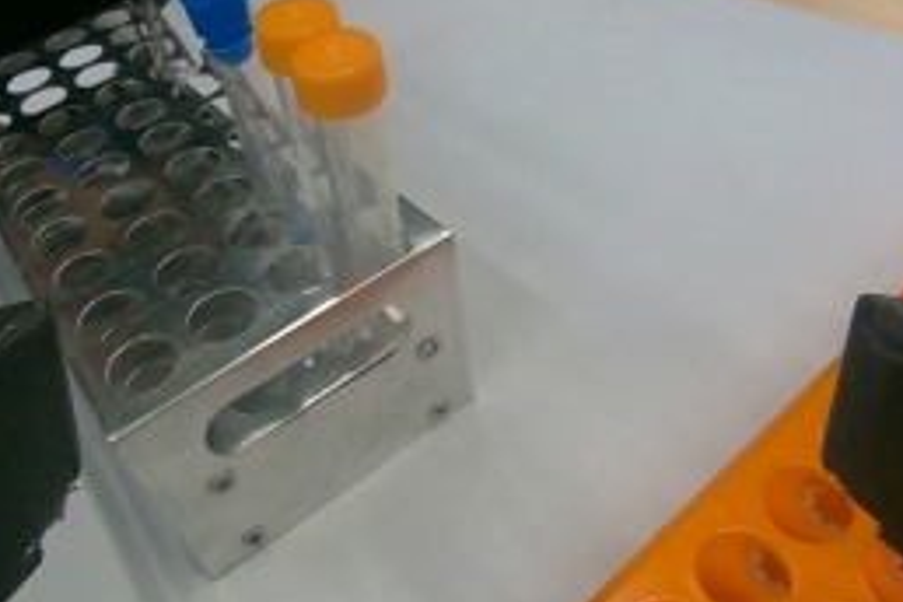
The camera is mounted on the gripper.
Operator: How far away from the viewer does the orange cap at x=337, y=57 sit?
Robot: Approximately 16.6 centimeters.
Operator: What's the minimum gripper opening that fits around the orange cap at x=337, y=57?
Robot: Approximately 2.0 centimeters.
